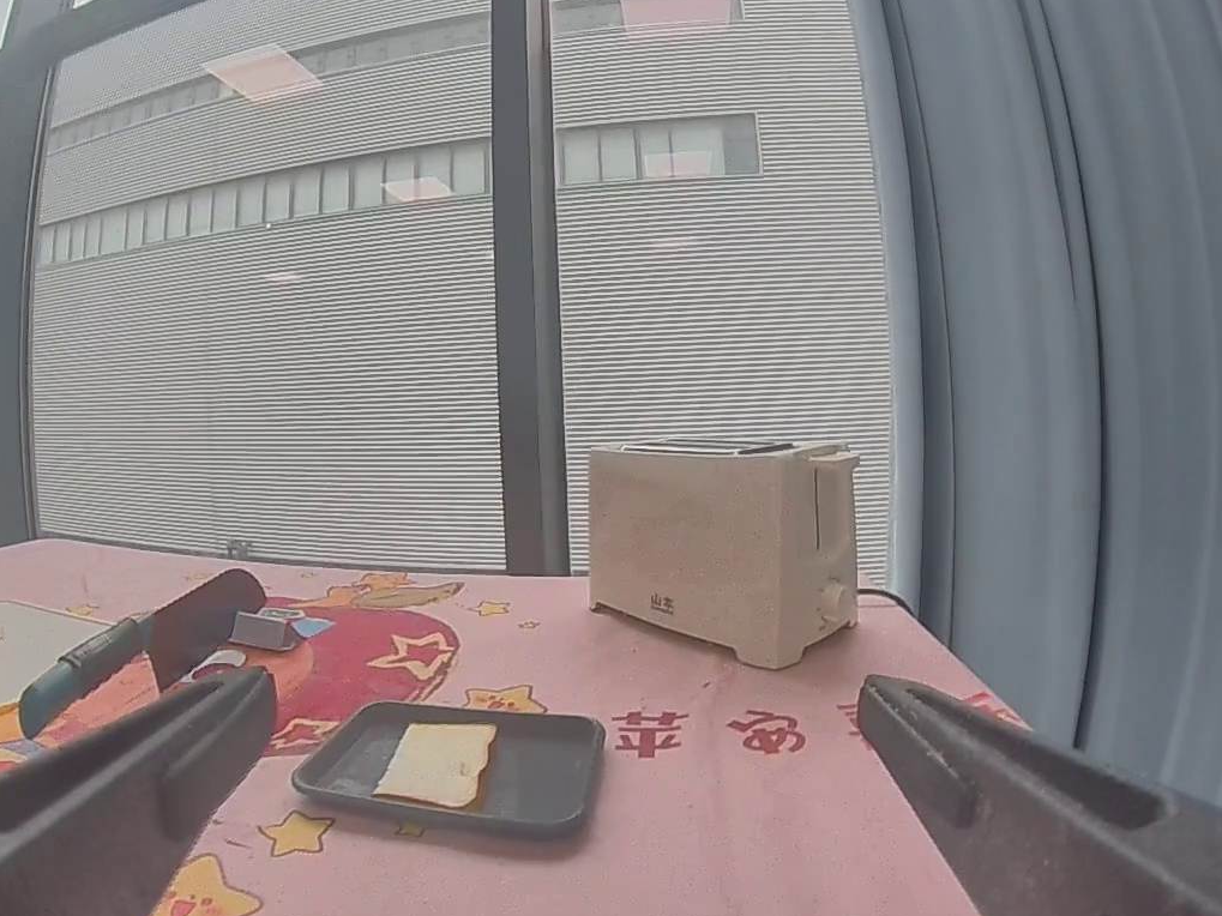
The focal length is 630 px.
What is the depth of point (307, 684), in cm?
42.4
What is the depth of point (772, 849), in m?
0.24
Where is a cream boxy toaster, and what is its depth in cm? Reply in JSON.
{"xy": [728, 546], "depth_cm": 46.2}
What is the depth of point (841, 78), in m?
0.96
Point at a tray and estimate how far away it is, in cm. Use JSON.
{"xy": [543, 757], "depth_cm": 32.8}
